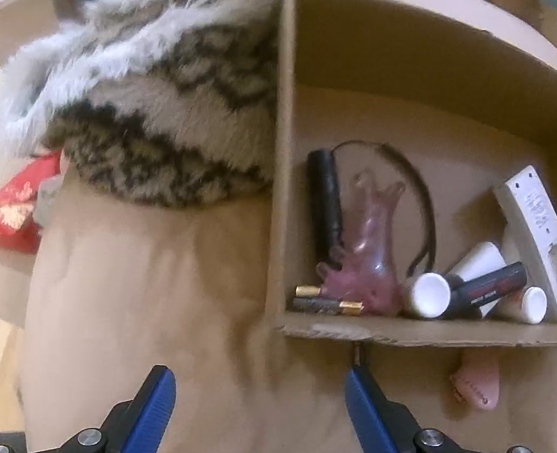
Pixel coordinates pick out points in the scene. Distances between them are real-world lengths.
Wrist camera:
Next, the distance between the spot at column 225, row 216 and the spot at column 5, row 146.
21.8 cm

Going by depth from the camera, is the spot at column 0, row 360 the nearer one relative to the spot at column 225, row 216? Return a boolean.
false

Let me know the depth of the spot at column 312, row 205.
22.7 cm

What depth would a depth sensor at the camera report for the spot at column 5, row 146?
22.3 cm

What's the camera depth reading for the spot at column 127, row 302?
20.6 cm

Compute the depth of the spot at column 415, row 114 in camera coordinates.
25.3 cm

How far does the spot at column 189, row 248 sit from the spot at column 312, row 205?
9.0 cm

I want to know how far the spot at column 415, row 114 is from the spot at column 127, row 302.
26.3 cm

